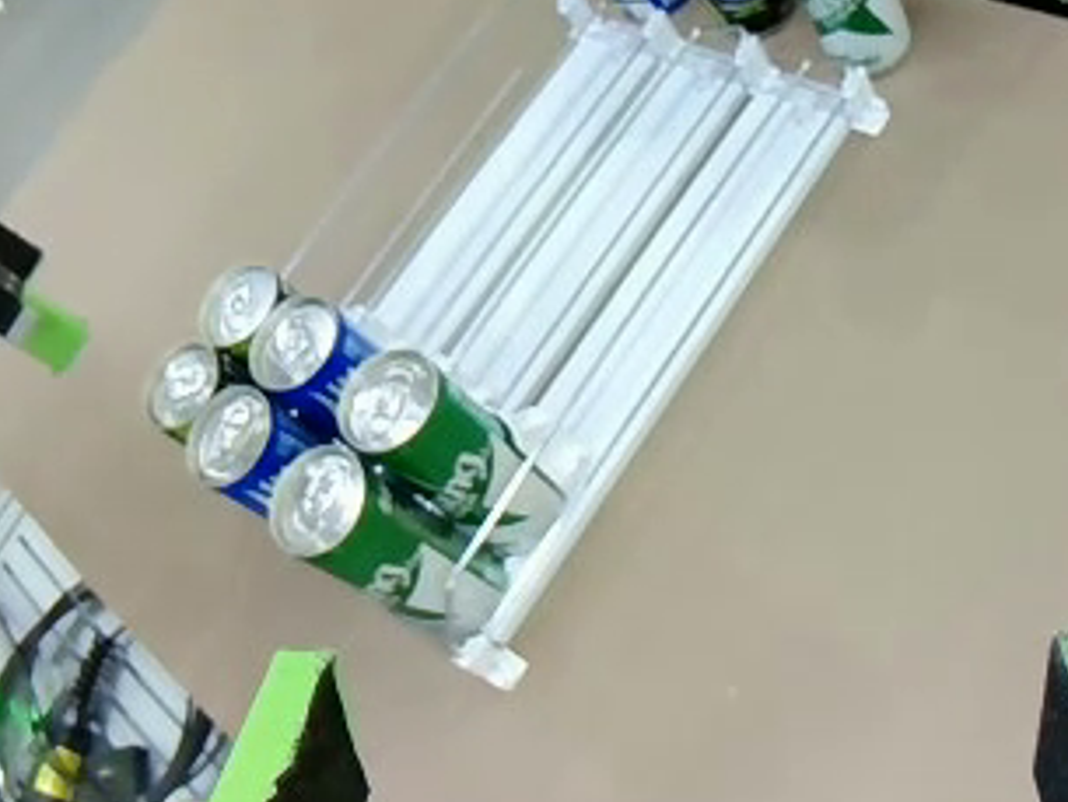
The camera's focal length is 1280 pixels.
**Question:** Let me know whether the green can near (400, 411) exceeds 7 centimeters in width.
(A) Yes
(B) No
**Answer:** (B) No

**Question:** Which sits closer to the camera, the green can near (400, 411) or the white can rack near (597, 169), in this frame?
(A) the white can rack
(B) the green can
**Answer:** (B) the green can

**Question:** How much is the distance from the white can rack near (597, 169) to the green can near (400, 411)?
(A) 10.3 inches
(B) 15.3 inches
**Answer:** (A) 10.3 inches

